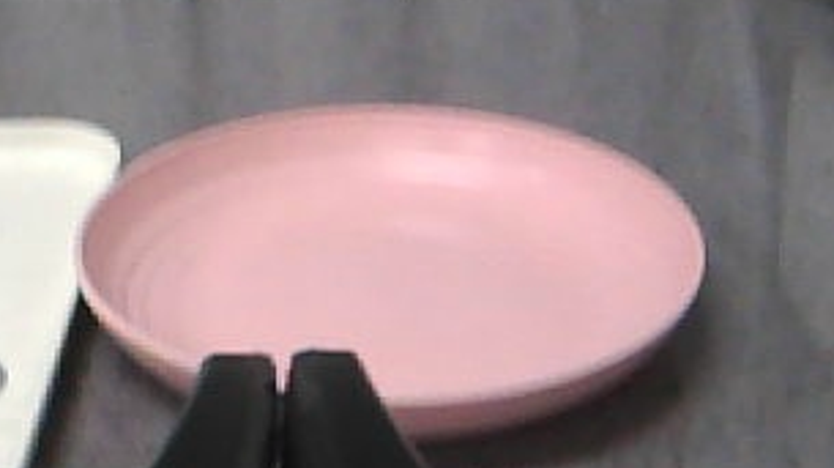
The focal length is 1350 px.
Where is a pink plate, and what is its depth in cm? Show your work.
Location: (499, 264)
Edges: (80, 272), (701, 272)
Size in the image = 701 − 80 = 621 px
Actual size ≈ 18.7 cm
Distance = focal length × actual size ÷ size in the image = 1350 × 18.7 ÷ 621 = 40.7 cm
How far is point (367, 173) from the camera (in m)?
0.510
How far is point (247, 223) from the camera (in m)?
0.480
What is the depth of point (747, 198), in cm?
50.7
